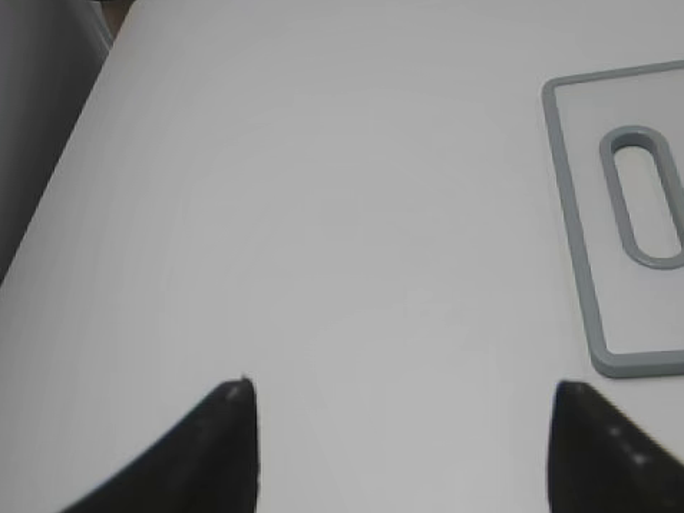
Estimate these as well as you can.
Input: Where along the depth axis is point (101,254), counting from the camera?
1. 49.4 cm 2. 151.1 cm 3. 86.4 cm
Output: 1
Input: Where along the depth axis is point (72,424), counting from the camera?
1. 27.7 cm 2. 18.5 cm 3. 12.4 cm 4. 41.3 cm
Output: 4
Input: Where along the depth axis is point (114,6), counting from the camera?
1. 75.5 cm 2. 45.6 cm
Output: 1
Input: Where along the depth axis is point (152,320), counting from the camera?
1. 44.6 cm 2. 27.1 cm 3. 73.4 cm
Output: 1
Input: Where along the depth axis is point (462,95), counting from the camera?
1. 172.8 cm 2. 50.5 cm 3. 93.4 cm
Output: 2
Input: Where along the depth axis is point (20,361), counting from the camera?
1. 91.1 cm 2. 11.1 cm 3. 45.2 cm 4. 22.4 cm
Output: 3
